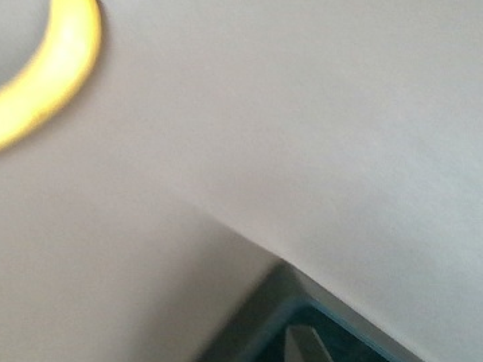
Q1. Starting from the middle of the photo, should the arm slide right or left to touch the banana?
A1. left

Q2. To centre the banana, which direction would be counterproductive to pan, right or left?
A2. right

